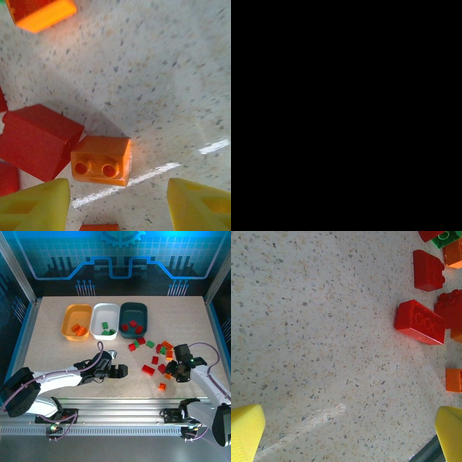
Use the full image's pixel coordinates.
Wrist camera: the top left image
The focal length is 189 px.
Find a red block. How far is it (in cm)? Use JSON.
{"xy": [37, 142], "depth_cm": 10.8}
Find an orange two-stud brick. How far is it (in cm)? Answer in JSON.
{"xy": [102, 159], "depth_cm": 10.5}
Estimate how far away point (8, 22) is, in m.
0.127
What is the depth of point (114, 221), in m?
0.148
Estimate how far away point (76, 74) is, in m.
0.127
